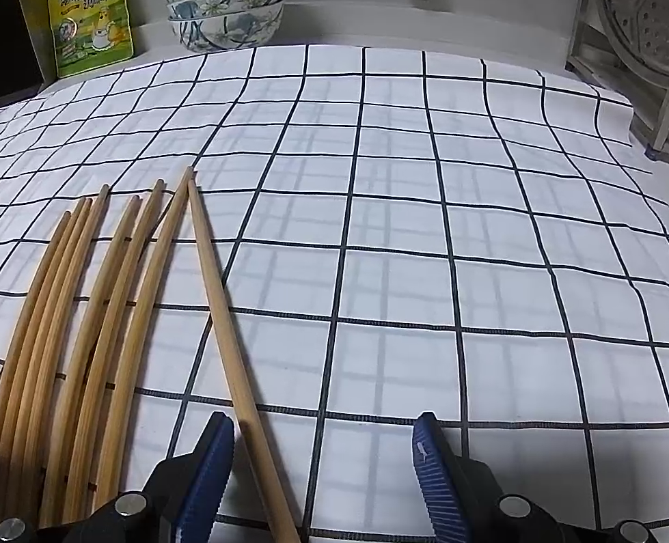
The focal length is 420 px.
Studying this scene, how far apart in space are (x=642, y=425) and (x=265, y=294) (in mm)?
157

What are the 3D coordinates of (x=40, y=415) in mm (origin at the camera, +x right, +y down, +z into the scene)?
(-108, 49, 120)

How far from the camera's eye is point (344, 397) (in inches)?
5.20

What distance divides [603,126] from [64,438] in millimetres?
388

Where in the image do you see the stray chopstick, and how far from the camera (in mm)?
[234,370], 136 mm

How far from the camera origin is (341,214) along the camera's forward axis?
19.6 centimetres

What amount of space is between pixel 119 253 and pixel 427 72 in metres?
0.25

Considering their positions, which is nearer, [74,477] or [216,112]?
[74,477]

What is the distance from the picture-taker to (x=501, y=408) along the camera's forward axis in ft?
0.42

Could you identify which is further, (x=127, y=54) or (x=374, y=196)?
(x=127, y=54)

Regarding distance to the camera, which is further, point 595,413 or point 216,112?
point 216,112

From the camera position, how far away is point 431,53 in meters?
0.29

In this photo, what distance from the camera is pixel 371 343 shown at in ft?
0.48

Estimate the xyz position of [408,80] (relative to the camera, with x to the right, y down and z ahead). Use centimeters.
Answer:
(5.7, -14.9, 29.8)

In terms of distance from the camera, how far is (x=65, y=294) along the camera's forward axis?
15.9 cm

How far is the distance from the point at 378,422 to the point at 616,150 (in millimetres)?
281

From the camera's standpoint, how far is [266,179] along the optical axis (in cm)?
21.9

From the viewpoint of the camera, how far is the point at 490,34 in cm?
41.3
